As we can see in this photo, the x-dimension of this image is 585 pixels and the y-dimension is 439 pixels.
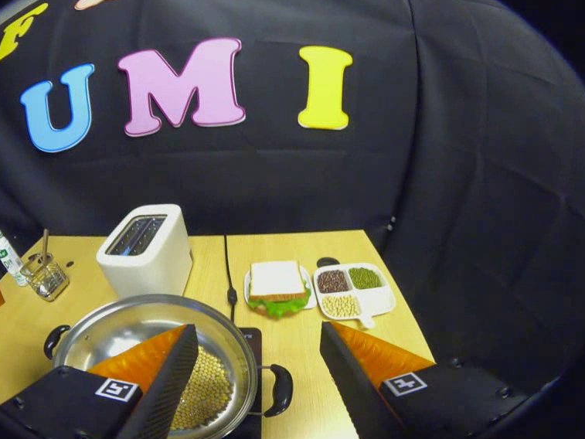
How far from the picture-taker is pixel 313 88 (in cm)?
64.3

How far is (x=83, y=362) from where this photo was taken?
19.7 cm

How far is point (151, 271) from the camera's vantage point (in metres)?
0.359

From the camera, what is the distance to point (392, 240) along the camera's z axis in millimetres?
986

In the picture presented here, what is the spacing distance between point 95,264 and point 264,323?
0.527 m

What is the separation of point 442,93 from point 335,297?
0.819 metres

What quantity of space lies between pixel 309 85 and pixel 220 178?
1.393ft

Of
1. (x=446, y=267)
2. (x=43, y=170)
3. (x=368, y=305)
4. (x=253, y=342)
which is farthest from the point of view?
(x=446, y=267)

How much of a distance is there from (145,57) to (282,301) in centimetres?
81.0

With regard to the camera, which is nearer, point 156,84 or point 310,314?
point 310,314

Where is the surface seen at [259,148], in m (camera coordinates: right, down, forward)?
(-0.094, -0.241, 0.711)

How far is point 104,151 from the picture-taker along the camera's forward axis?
59.6 centimetres

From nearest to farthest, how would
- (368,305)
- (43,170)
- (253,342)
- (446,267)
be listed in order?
(253,342), (368,305), (43,170), (446,267)

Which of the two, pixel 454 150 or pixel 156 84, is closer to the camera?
pixel 156 84

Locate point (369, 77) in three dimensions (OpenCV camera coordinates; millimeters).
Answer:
(262, -501, 647)

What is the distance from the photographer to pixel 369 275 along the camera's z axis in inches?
20.10

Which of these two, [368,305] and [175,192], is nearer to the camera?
[368,305]

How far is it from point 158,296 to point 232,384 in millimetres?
179

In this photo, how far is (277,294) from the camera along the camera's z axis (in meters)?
0.430

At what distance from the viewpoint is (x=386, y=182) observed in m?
0.860

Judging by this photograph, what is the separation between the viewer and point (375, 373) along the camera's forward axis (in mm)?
84

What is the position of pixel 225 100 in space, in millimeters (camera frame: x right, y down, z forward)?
(-178, -385, 616)

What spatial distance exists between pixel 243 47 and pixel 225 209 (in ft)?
1.923
